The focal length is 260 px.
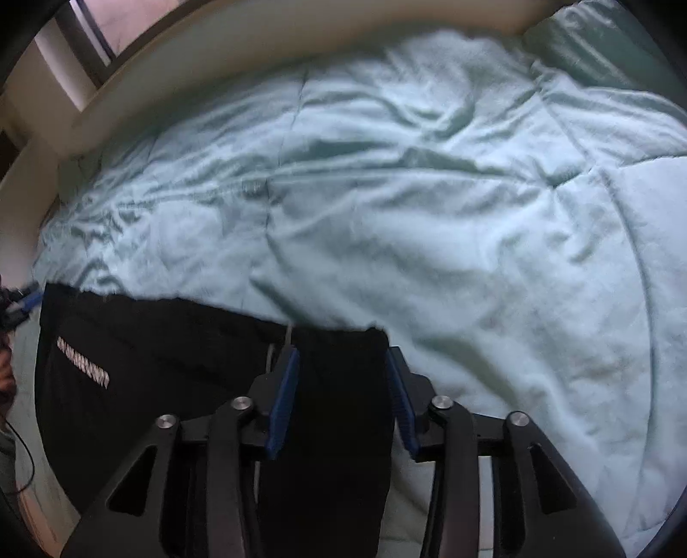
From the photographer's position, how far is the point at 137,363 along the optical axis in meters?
0.147

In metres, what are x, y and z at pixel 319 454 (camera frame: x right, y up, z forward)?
(-0.015, -0.099, 0.137)

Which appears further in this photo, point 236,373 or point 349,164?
point 349,164

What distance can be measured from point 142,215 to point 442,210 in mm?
439

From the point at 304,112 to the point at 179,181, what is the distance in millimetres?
222

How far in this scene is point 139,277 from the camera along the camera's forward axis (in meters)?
0.282

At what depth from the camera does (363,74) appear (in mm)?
300

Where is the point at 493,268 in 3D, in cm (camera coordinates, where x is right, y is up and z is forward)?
(11.4, 1.6, 18.1)

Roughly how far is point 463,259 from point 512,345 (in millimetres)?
75

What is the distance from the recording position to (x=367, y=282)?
0.207 meters

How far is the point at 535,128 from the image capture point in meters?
0.218

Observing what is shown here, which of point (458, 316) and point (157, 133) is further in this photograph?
point (157, 133)

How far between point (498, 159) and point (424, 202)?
10.6 cm

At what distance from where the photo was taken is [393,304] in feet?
0.640

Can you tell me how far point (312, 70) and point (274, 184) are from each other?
0.260 metres

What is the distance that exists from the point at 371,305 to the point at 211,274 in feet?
0.579

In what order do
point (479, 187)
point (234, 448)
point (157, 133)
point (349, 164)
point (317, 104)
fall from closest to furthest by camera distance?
point (234, 448)
point (479, 187)
point (349, 164)
point (317, 104)
point (157, 133)

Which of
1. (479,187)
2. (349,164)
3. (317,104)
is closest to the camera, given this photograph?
(479,187)

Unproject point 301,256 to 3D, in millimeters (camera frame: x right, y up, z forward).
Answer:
(-39, 30, 234)

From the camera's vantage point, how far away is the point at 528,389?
0.471ft

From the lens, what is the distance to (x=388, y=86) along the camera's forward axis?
285 mm

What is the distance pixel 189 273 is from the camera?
26.6cm

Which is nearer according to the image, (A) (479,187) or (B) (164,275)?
(A) (479,187)
